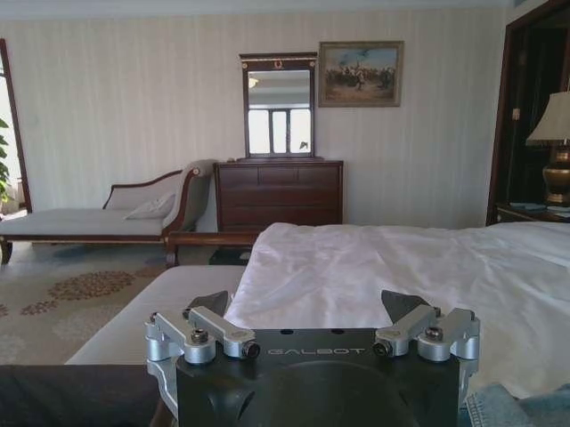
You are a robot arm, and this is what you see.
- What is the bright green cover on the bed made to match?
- The bed cover is white, not green.
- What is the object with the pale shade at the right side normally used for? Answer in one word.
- Lighting
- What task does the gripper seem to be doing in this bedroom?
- Possibly approaching the bed; no clear task yet
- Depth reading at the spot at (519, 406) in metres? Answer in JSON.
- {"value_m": 0.40}
